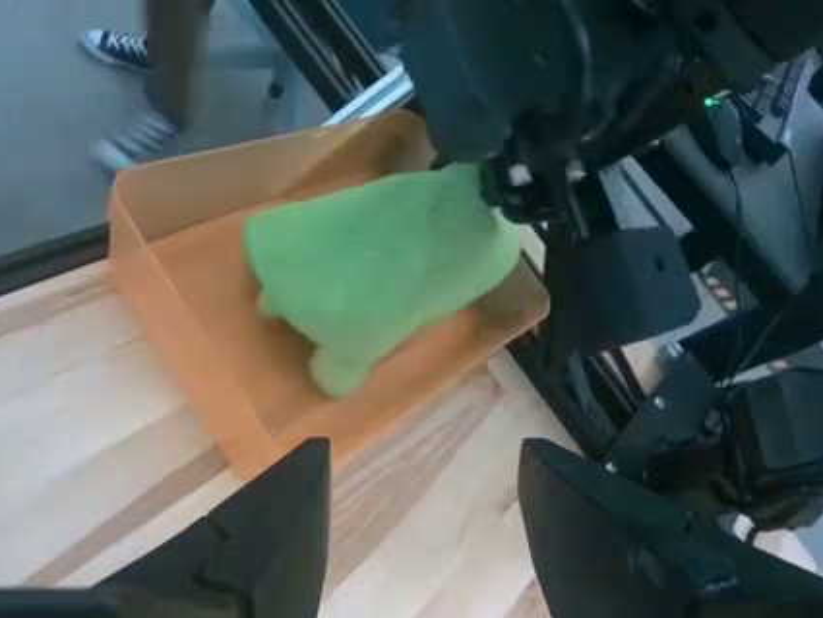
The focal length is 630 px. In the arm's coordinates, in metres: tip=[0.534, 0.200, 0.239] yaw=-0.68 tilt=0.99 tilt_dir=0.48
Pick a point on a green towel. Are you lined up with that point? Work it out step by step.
Green towel: pixel (378, 254)
Going straight down, the gripper lands at: (113, 612)
Gap right in the image ~ 0.063 m
Gap up in the image ~ 0.148 m
Image right, in the arm's axes = (cos(yaw), sin(yaw)) = (cos(-0.68), sin(-0.68)) = (0.778, -0.629)
Image up, in the arm's axes = (-sin(yaw), cos(yaw)) = (0.629, 0.778)
Move = gap right * image right + gap up * image up = 0.063 * (0.778, -0.629) + 0.148 * (0.629, 0.778) = (0.142, 0.076) m
Target = tip + move = (0.534, 0.200) + (0.142, 0.076) = (0.676, 0.276) m
Length of the move = sqrt(0.142**2 + 0.076**2) = 0.161 m
Lined up (within 0.02 m)? 0.161 >= 0.02, so no
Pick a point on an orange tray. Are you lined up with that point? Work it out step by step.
Orange tray: pixel (184, 200)
Going straight down, the gripper lands at: (113, 612)
Gap right in the image ~ -0.010 m, ignoring height (the point only appears right of the landing spot because of the viewpoint)
Gap up in the image ~ 0.227 m
Image right, in the arm's axes = (cos(yaw), sin(yaw)) = (cos(-0.68), sin(-0.68)) = (0.778, -0.629)
Image up, in the arm's axes = (-sin(yaw), cos(yaw)) = (0.629, 0.778)
Move = gap right * image right + gap up * image up = -0.010 * (0.778, -0.629) + 0.227 * (0.629, 0.778) = (0.135, 0.183) m
Target = tip + move = (0.534, 0.200) + (0.135, 0.183) = (0.669, 0.383) m
Length of the move = sqrt(0.135**2 + 0.183**2) = 0.227 m
Lined up (within 0.02 m)? 0.227 >= 0.02, so no
